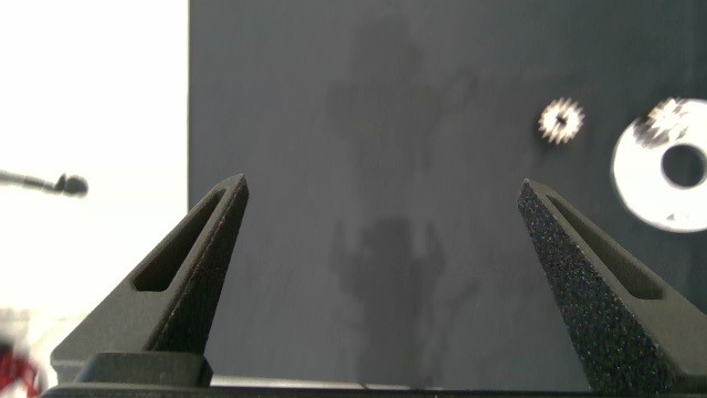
**Question:** How broad is the smaller gear near x=560, y=117? [cm]
**Answer:** Approximately 4.7 cm

**Question:** depth of the smaller gear near x=560, y=117
[cm]
**Answer:** Approximately 38.8 cm

**Question:** Tell me the distance between the smaller gear near x=560, y=117 and the disc near x=641, y=176. [cm]
**Answer:** Approximately 11.2 cm

